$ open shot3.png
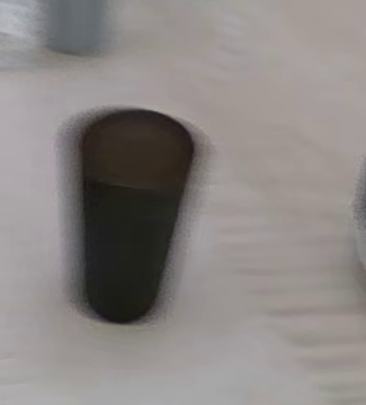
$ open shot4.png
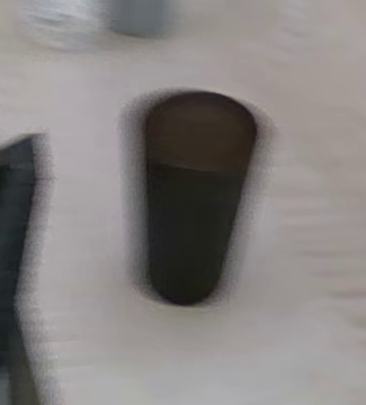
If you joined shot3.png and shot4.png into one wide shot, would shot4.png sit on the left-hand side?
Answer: yes
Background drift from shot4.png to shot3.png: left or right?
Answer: left
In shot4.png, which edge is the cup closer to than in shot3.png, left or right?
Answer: right
